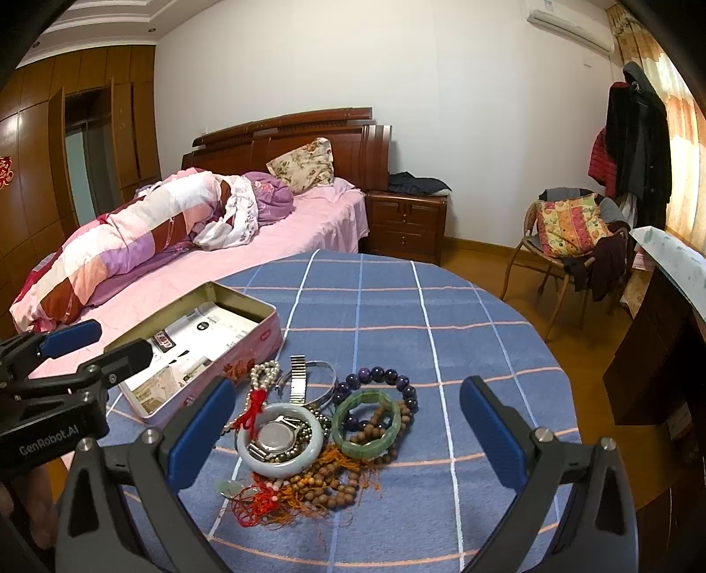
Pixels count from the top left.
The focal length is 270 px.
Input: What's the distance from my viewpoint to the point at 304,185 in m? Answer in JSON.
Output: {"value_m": 1.60}
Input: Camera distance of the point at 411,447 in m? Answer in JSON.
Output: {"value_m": 0.21}
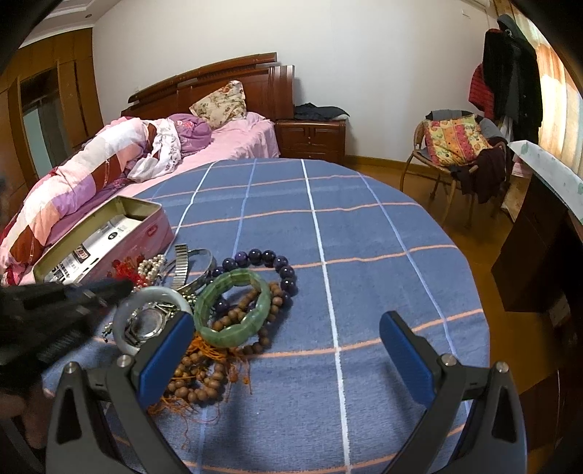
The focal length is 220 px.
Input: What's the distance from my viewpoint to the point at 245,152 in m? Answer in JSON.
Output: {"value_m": 1.12}
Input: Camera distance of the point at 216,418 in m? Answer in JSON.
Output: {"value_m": 0.11}
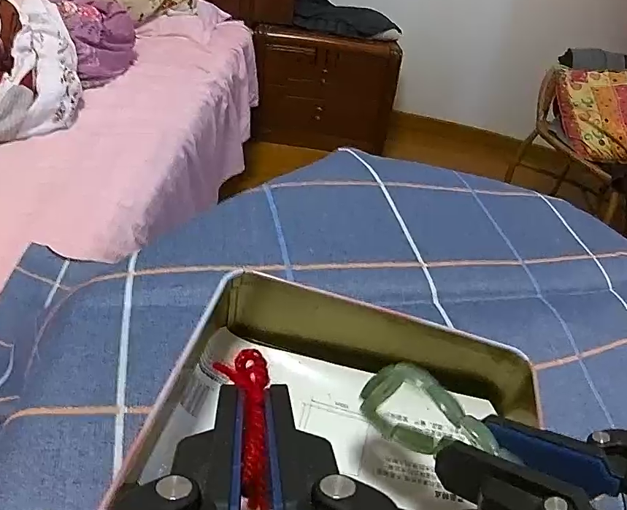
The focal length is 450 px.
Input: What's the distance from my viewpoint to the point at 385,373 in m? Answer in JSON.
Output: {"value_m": 0.16}
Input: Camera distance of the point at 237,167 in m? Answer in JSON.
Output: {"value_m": 1.21}
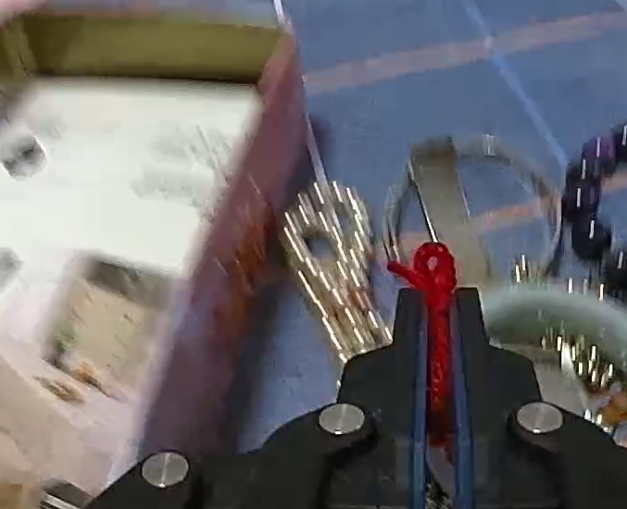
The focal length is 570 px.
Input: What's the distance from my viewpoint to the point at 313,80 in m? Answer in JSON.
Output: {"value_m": 0.24}
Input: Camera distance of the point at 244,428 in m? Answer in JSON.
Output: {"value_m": 0.16}
